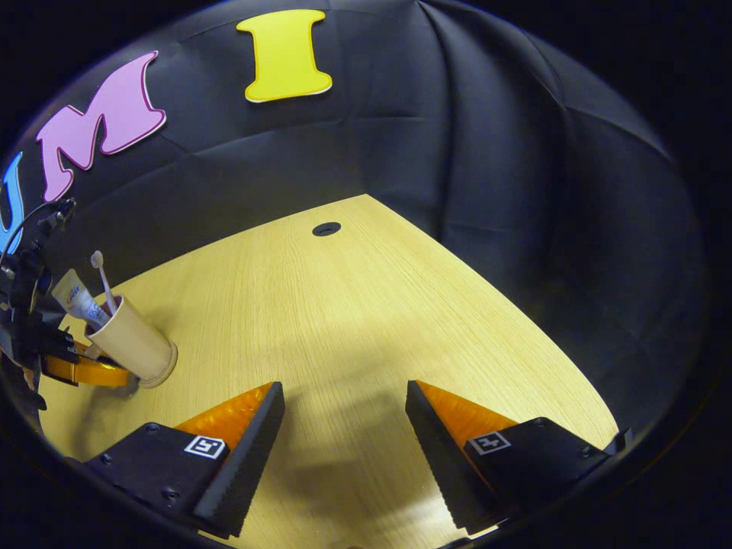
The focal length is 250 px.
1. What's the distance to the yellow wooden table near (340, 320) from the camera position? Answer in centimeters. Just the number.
24.2
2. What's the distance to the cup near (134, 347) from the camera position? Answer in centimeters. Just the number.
16.6
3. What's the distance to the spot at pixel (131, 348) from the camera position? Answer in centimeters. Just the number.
16.2
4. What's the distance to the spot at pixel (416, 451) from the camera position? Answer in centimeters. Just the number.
12.5
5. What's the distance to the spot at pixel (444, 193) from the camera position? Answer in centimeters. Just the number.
50.9
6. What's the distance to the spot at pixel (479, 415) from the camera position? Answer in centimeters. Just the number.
9.1
